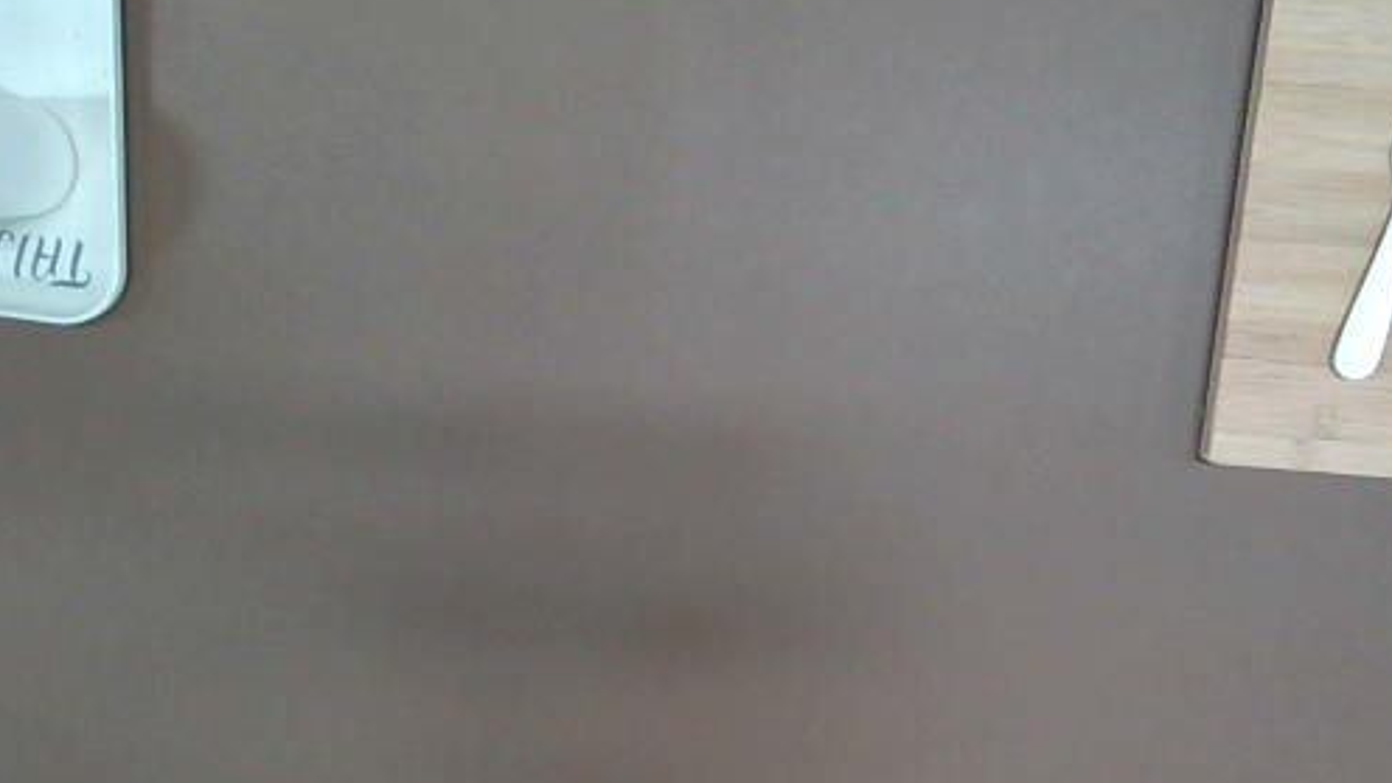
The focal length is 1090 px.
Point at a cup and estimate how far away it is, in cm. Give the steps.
Position in the image: (9, 144)
Edge pixels: (12, 94), (12, 217)
Size in the image = 217 - 94 = 123 px
True size ~ 5.8 cm
Distance from the camera = focal length * true size / size in the image = 1090 * 5.8 / 123 = 51.4 cm
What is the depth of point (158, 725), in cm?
61.5
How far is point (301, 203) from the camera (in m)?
0.55
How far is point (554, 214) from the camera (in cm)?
55.3
